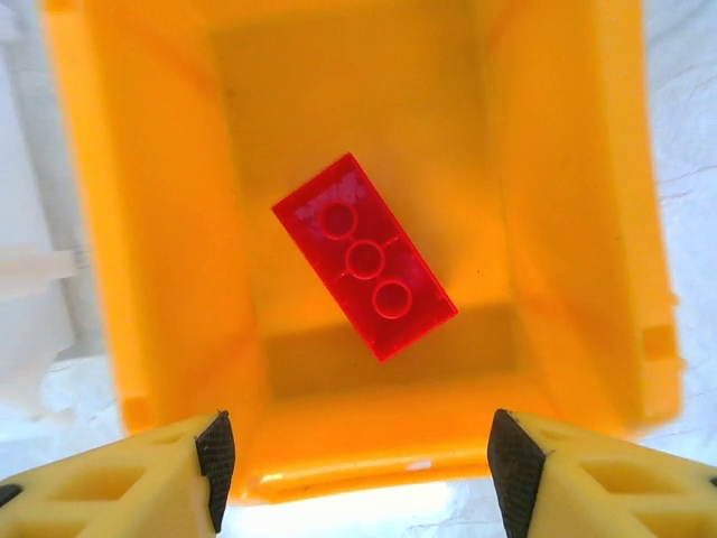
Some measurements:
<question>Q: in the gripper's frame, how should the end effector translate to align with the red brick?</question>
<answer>right 0.1 cm and up 1.6 cm</answer>
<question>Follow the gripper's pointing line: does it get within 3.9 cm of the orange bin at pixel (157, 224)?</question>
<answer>no</answer>
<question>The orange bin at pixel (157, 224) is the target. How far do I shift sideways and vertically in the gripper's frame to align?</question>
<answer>left 4.8 cm and up 3.7 cm</answer>
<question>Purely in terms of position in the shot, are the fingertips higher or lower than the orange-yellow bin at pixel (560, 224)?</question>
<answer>lower</answer>
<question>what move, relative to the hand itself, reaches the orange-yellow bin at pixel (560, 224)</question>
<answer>right 5.3 cm, up 3.2 cm and forward 4.1 cm</answer>
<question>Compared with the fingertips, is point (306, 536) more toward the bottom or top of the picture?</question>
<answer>bottom</answer>
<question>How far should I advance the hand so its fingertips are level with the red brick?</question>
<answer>~5.6 cm</answer>
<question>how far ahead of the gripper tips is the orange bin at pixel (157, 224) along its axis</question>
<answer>~2.9 cm</answer>
